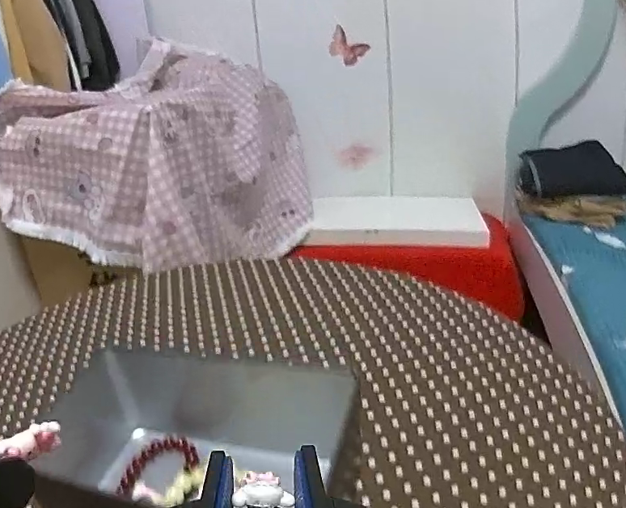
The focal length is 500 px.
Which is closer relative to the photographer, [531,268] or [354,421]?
[354,421]

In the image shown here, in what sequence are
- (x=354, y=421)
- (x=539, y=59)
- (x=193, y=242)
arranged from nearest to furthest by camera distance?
(x=354, y=421) → (x=193, y=242) → (x=539, y=59)

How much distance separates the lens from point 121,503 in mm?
165

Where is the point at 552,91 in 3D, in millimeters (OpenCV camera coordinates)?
(756, -540, 1398)

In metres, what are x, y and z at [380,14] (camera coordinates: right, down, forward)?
(0.220, -0.748, 1.419)

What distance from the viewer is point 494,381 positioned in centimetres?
31.3

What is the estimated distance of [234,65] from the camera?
52.59 inches

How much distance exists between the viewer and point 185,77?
135.3cm

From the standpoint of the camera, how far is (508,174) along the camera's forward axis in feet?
5.054

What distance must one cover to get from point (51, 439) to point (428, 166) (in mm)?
1564

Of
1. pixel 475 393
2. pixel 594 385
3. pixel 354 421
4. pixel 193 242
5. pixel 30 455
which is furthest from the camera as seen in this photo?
pixel 193 242

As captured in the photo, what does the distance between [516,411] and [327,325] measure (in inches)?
6.41

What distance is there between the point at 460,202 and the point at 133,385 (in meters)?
1.441

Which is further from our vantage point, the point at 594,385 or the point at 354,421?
the point at 594,385

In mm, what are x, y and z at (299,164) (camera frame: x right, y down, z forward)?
(-36, -267, 1470)

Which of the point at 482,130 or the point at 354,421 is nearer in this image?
the point at 354,421

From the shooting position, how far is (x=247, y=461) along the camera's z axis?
26.2 cm

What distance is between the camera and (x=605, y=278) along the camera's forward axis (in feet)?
3.293

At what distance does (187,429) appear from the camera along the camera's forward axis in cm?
27.7

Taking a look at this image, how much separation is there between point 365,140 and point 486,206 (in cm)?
45.9

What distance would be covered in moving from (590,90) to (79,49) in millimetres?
1558

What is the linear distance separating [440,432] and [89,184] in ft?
2.886

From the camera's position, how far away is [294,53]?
1.506 metres
